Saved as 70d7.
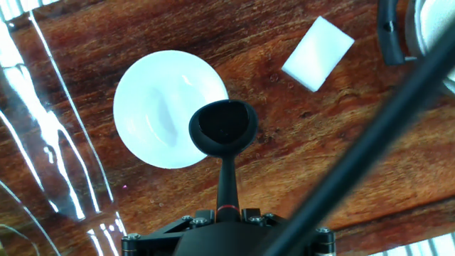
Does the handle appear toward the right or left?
right
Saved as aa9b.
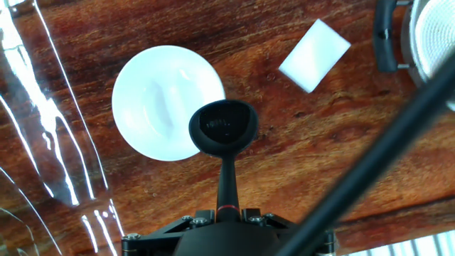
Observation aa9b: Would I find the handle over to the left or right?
right
